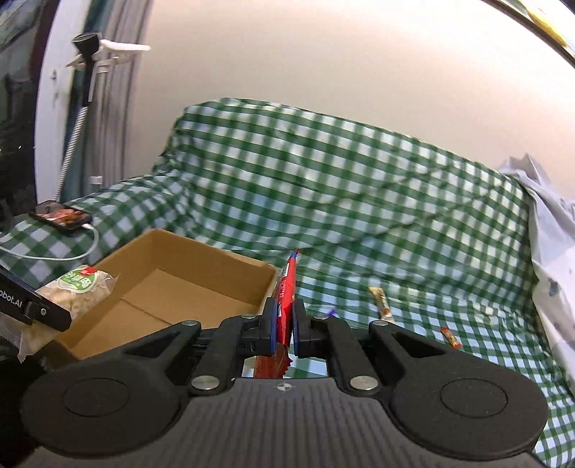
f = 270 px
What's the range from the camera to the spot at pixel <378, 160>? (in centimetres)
69.5 centimetres
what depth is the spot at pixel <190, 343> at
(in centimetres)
7.7 centimetres
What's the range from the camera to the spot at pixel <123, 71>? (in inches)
30.6 inches
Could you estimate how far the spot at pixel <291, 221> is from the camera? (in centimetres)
74.3 centimetres
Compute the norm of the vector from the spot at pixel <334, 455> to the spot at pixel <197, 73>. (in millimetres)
1098 millimetres
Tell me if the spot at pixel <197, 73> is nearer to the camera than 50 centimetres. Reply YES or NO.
NO
